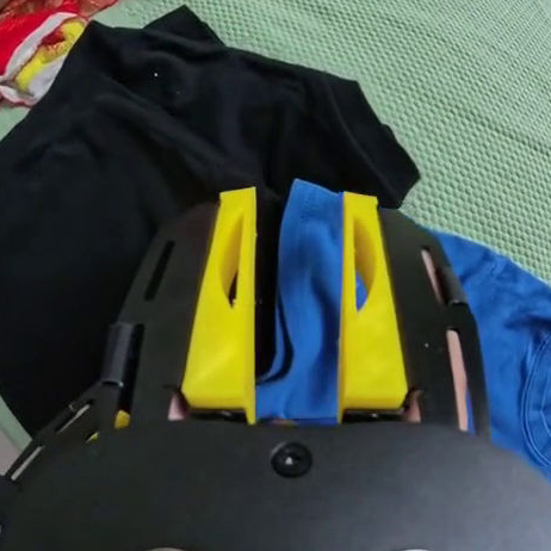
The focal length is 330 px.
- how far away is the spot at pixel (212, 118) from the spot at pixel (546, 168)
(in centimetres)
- 29.6 cm
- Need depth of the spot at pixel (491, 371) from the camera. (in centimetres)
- 23.4 cm
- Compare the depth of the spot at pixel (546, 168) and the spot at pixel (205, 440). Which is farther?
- the spot at pixel (546, 168)
